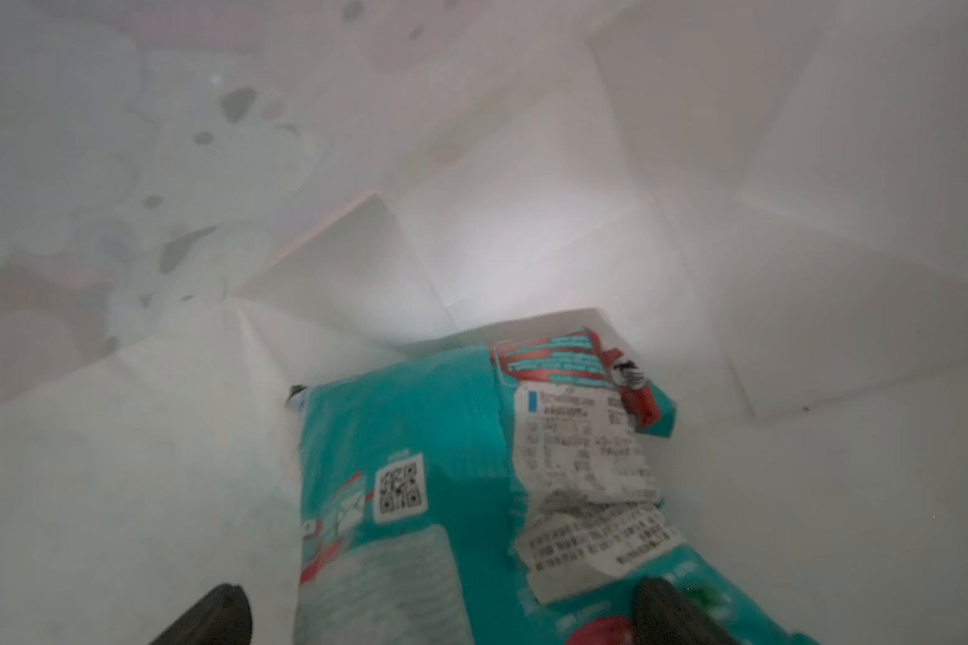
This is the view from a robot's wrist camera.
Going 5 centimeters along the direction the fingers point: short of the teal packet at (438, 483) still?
No
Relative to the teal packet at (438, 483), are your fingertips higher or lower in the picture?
Lower
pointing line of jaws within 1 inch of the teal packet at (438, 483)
Yes
